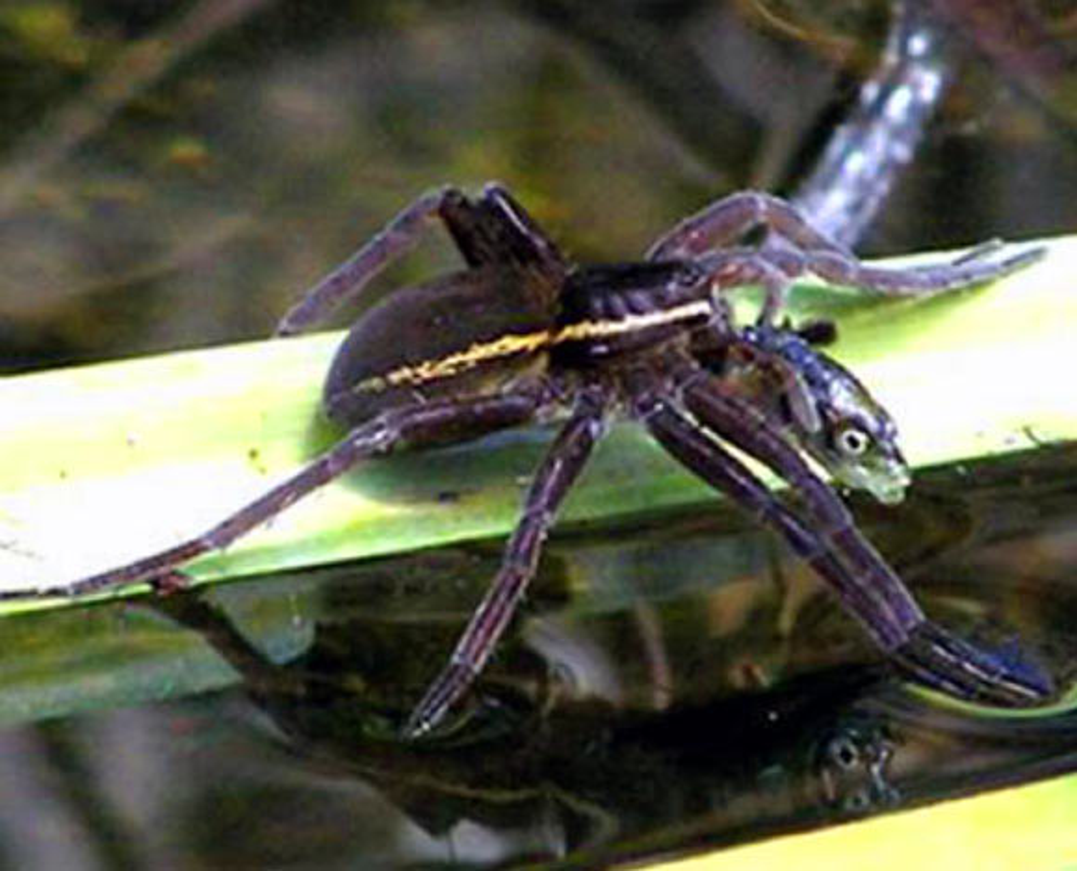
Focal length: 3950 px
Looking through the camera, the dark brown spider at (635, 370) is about twenty centimetres away.
